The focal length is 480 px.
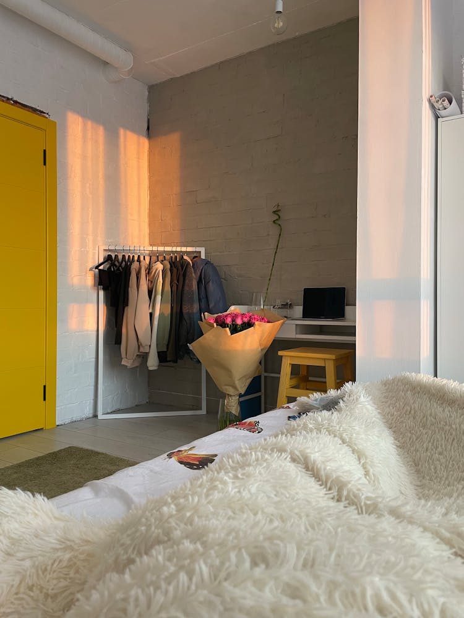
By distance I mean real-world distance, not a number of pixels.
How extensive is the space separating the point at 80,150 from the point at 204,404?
2.39m

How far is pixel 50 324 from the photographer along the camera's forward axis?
12.4ft

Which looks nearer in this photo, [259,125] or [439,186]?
[439,186]

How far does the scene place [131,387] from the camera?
4539mm

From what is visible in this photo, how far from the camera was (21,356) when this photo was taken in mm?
3555

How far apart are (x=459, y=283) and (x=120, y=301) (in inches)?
105

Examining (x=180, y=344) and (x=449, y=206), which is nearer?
(x=449, y=206)

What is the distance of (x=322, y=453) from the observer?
66cm

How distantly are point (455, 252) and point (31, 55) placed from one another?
331 cm

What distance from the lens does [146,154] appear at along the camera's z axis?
15.6 ft

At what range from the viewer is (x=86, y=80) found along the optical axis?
409 cm

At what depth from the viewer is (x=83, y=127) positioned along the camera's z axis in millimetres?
4078

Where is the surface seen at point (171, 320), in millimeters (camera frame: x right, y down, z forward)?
(-499, 95, 4004)

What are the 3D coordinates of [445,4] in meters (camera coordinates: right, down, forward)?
(1.12, -1.61, 2.55)

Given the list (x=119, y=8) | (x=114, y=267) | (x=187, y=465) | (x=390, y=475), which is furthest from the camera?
(x=114, y=267)

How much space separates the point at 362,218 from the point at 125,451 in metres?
2.08

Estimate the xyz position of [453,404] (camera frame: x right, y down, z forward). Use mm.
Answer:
(463, 200, 1014)

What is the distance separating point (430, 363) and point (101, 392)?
274 centimetres

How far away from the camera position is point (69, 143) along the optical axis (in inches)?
156

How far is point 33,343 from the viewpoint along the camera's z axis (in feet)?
11.9

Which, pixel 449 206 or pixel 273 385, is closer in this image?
pixel 449 206

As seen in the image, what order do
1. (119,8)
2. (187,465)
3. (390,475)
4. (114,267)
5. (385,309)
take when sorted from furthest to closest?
(114,267) → (119,8) → (385,309) → (187,465) → (390,475)

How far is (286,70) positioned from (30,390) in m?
3.23
